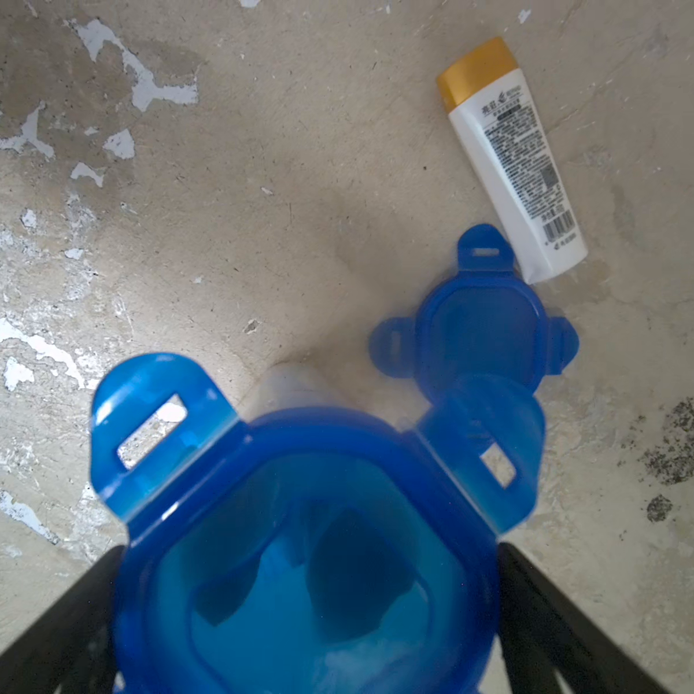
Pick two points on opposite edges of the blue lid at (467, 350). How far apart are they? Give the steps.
True size ≈ 8.5 cm
Endpoints: (426, 395), (528, 285)
Apparent size = √((528 − 426)² + (395 − 285)²) = 150 px
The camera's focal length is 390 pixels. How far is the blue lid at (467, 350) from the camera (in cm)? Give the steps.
Distance from the camera = focal length × true size / apparent size = 390 × 8.5 / 150 = 22.1 cm
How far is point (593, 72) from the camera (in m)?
0.228
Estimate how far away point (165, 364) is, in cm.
8.4
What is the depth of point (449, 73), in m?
0.202
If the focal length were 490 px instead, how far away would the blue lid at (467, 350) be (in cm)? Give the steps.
Distance from the camera = focal length × true size / apparent size = 490 × 8.5 / 150 = 27.8 cm
